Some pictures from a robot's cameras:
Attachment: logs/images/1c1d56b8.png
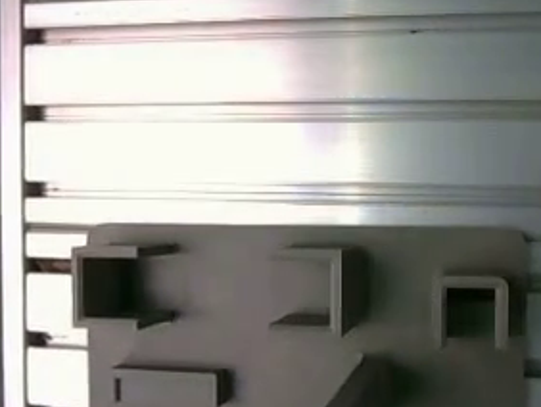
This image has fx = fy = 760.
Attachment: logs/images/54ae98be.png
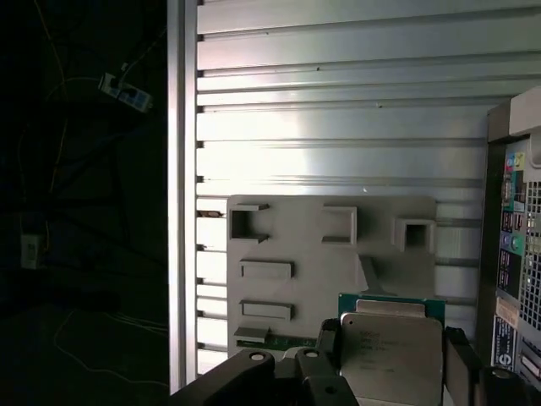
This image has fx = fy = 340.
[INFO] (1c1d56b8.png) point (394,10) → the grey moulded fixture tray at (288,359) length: 6.8 in
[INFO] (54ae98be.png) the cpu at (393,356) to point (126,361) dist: 58.5 in
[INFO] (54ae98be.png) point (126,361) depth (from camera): 53.9 in
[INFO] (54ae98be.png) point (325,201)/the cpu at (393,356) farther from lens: Point (325,201)
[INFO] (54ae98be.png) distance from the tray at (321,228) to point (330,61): 6.9 in
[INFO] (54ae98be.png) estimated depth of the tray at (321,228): 13.9 in
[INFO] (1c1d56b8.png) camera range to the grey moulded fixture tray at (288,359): 14.4 in
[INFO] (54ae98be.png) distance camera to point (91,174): 52.4 in
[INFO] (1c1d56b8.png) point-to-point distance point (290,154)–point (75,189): 4.6 in
